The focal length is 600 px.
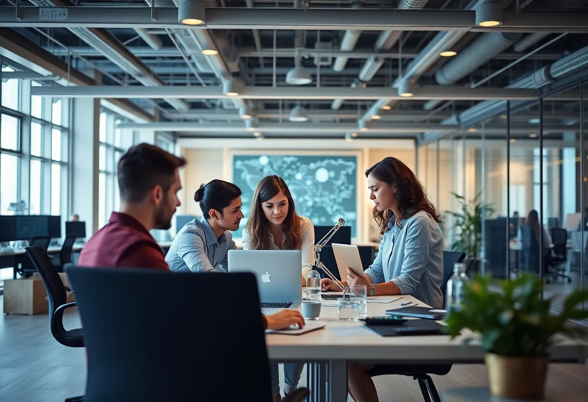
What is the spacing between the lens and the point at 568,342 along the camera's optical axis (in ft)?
5.88

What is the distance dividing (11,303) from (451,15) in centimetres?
600

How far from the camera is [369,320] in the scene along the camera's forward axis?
2.10 metres

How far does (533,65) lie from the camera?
9.67 m

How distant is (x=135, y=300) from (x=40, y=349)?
443 cm

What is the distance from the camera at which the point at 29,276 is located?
8.52m

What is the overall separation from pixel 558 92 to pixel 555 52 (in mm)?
824

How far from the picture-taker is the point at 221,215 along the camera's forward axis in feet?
10.8

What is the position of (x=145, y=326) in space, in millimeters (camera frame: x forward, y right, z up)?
(1416, -351, -297)

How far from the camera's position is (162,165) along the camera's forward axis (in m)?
1.81

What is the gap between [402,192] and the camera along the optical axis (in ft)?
10.6

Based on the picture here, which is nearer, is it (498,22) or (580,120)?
(498,22)

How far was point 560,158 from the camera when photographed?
7.72 metres

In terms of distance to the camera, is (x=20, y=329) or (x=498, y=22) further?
(x=20, y=329)

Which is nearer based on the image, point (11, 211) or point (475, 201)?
point (11, 211)

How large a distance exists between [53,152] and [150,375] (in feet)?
32.7

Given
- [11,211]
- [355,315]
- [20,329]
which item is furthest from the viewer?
[11,211]

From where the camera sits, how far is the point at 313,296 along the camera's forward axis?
106 inches

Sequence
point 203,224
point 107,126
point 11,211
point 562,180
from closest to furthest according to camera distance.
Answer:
1. point 203,224
2. point 562,180
3. point 11,211
4. point 107,126

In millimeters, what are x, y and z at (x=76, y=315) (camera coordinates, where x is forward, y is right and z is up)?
(7098, -2581, -1361)

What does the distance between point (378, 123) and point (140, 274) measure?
1140 centimetres

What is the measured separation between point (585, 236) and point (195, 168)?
1162 centimetres

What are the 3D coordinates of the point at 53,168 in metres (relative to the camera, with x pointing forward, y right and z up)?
(10.49, -4.21, 0.56)
